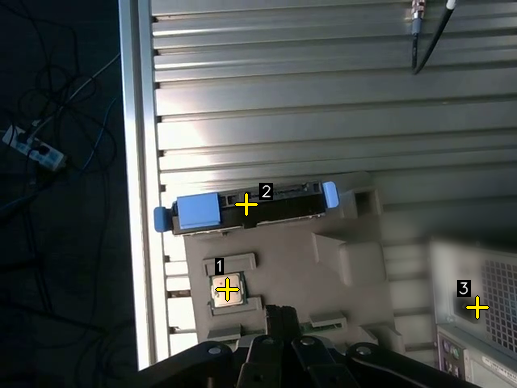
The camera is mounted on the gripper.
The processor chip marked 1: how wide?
38 millimeters.
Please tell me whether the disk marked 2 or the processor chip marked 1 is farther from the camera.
The processor chip.
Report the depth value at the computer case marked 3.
303 millimeters.
